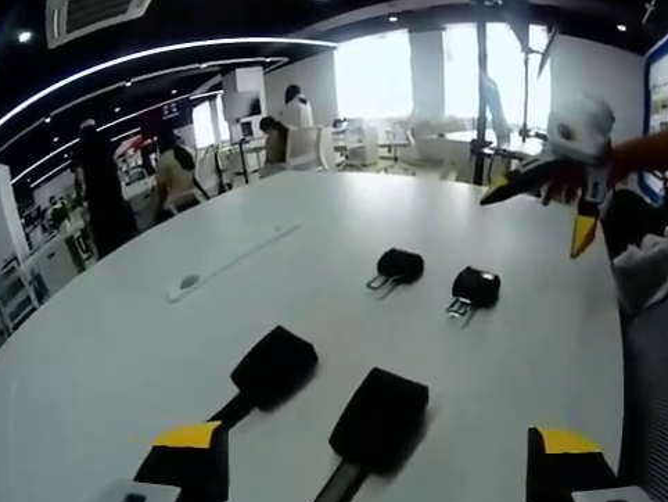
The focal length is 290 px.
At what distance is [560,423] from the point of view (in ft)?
0.482

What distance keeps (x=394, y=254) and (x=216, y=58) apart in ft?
17.391

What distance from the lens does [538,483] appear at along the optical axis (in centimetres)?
5.1

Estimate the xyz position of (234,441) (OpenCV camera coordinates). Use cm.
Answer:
(-8.7, 14.9, 19.2)

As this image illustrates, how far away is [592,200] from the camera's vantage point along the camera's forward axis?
0.724ft

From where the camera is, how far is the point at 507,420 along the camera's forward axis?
167 millimetres

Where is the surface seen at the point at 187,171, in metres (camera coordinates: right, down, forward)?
(-1.146, -0.639, 2.033)

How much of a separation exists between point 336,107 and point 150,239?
13.841 ft

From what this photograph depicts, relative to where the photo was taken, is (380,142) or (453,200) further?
(380,142)

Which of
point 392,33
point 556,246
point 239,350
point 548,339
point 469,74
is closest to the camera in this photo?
point 548,339

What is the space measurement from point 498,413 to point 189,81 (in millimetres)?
6126

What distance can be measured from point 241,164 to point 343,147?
112.9cm

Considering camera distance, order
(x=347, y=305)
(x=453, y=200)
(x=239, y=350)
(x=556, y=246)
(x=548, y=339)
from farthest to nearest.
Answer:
(x=453, y=200) > (x=556, y=246) > (x=347, y=305) > (x=239, y=350) > (x=548, y=339)

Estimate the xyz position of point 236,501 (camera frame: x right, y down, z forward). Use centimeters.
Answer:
(-7.9, 17.3, 14.5)

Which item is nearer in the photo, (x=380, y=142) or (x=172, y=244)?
(x=172, y=244)

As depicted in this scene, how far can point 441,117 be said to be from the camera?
3225mm

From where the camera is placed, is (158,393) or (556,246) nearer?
(158,393)

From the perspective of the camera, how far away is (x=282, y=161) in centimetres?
231.2

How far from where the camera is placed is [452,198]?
1.966ft

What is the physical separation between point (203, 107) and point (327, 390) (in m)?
5.520

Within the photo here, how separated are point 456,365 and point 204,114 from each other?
210.27 inches

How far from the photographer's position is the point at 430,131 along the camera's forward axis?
2967 mm

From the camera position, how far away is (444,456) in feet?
0.513
